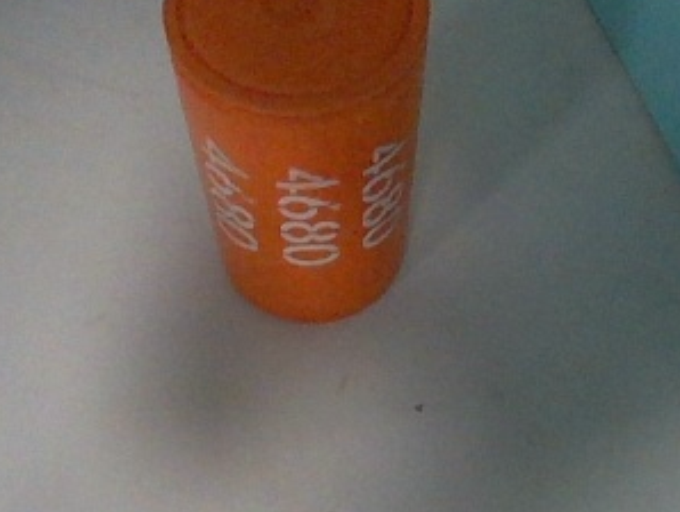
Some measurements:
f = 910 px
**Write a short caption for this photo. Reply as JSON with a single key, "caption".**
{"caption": "An orange cylinder printed with 4680 standing on a pale grey surface"}

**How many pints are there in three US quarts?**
6 pints

**The cylinder seen at (297, 110) and point (667, 165): which one is nearer to the camera? Answer in JSON.**
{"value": "cylinder seen at (297, 110)"}

**Check whether the distance from the camera to point (635, 451) is below 96 millimetres. Answer in JSON.**
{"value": false}

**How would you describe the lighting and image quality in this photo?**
The lighting is dim and uneven, and the image looks a little soft and grainy.

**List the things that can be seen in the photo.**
orange cylinder with white numbers, pale grey surface, teal area in the corner, small dark speck

